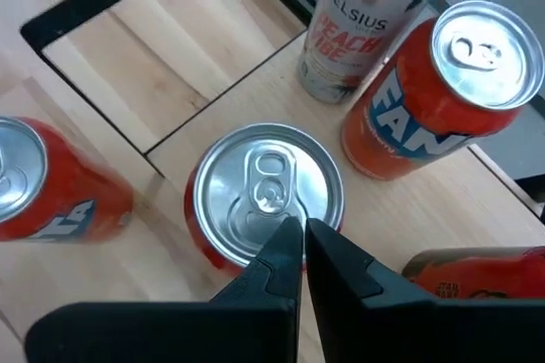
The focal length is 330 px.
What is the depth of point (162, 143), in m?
0.241
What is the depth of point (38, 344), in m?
0.034
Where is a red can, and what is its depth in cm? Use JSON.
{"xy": [41, 196], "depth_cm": 15.5}
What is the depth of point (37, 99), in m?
0.284
